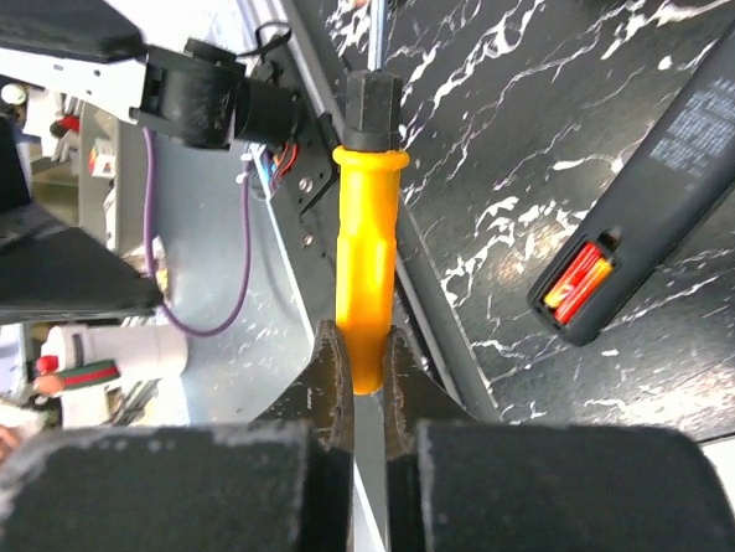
Relative to the camera, the surface at <172, 361> sits at a depth of 27.3 inches.
From the look of it, the surface at <341, 381> is 4.0 inches from the camera.
Subtracting the depth of the surface at <647, 321> from that of the surface at <226, 304> gives 14.2 inches.
The surface at <491, 149> lies at roughly 13.3 inches from the camera.
